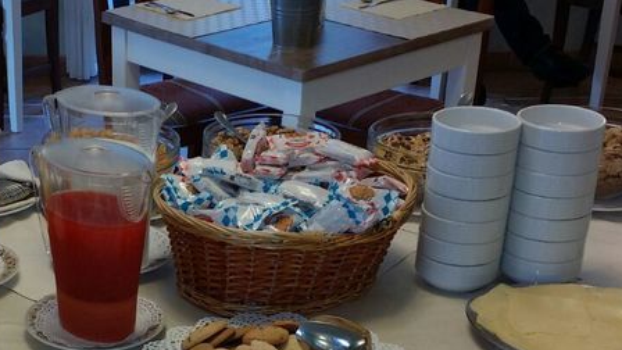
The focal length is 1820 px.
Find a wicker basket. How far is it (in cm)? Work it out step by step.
Position in the image: (276, 260)
Edges: (174, 268), (385, 252)
Size in pixels = √((385 − 174)² + (268 − 252)²) = 212 px
Real size ≈ 26.4 cm
Distance = focal length × real size / size in pixels = 1820 × 26.4 / 212 = 226.6 cm
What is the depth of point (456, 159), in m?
2.295
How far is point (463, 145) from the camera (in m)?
2.283
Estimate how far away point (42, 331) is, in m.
2.246
